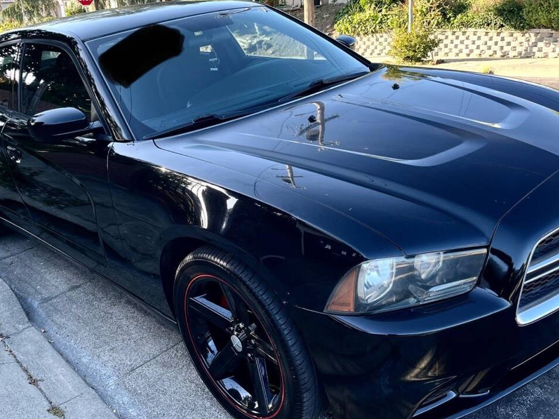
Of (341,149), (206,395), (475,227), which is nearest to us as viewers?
(475,227)

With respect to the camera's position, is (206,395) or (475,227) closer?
(475,227)

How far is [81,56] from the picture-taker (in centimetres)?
296

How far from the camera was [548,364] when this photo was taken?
6.83ft

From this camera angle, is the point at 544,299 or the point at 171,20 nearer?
the point at 544,299

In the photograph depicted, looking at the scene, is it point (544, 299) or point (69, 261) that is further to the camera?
point (69, 261)

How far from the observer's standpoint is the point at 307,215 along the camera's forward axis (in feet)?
6.31

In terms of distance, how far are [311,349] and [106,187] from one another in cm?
135

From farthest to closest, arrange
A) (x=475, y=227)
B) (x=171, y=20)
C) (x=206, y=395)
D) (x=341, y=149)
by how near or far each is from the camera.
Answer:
(x=171, y=20), (x=206, y=395), (x=341, y=149), (x=475, y=227)

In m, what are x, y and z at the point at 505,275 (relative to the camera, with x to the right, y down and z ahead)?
(0.72, 0.21, 1.84)

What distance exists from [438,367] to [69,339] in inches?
91.8

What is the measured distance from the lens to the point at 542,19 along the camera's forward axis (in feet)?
43.6

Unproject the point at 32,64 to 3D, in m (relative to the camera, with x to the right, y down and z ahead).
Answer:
(-1.51, -0.88, 3.48)

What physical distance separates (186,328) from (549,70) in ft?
36.0

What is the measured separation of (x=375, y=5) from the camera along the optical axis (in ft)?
58.6

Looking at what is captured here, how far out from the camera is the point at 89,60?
292cm

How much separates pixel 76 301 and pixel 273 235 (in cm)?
228

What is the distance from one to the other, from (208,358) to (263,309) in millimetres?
625

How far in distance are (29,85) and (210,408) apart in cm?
223

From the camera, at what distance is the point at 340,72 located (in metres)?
3.38

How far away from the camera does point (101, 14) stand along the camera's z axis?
3524 millimetres

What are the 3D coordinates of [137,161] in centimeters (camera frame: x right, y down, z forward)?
(-63, -22, 256)

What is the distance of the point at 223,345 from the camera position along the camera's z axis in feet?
8.05
